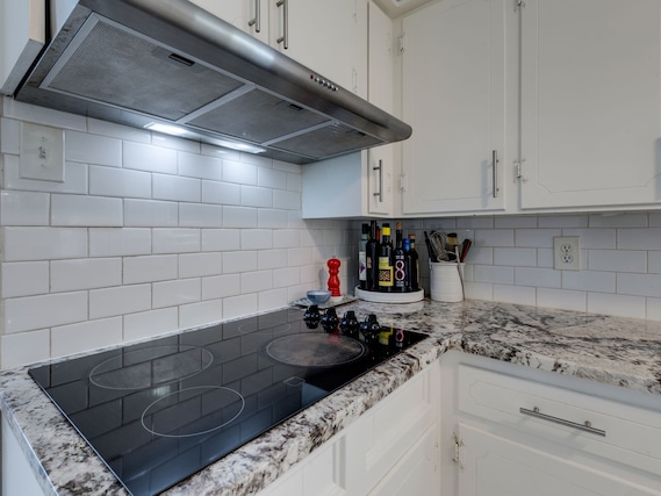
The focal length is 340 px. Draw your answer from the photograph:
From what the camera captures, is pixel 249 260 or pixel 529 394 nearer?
pixel 529 394

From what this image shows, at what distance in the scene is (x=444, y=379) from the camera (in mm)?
1066

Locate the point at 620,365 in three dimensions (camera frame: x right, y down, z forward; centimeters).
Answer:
(69, 28, 83)

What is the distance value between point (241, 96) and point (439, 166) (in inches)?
34.2

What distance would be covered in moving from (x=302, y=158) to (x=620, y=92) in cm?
103

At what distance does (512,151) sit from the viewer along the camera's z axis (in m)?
1.22

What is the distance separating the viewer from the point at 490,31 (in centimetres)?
125

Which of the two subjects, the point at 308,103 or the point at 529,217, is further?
the point at 529,217

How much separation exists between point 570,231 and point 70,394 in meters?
1.65

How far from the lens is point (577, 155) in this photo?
110 centimetres

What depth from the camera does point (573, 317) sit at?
1.27 m

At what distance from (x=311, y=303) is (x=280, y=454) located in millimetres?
963

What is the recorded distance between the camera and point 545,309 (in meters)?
1.40

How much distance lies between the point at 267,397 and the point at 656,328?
1.28 meters

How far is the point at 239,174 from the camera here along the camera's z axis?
1.23 meters

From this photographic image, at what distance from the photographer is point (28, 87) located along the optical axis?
0.69 m

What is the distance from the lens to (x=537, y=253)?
1.44 metres

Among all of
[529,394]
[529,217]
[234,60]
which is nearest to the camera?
[234,60]

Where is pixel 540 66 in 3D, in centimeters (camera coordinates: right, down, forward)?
(69, -60, 115)

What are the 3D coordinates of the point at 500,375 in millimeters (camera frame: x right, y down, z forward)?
(474, 358, 973)

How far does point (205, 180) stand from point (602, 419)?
4.20 feet

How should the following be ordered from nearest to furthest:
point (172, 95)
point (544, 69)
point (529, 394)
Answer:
point (172, 95)
point (529, 394)
point (544, 69)

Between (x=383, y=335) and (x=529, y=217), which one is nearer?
(x=383, y=335)
